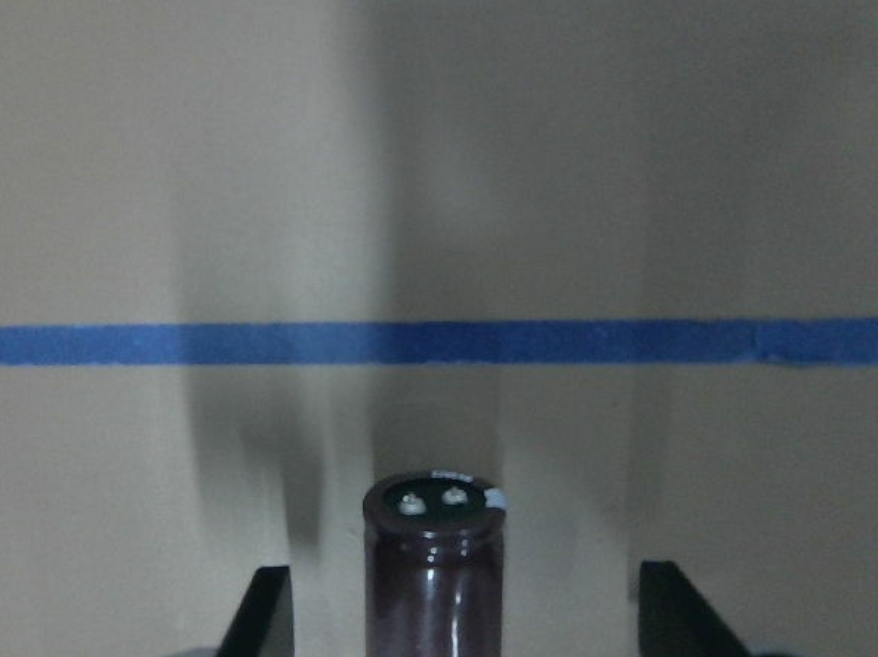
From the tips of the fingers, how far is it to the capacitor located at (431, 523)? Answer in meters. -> 0.027 m.
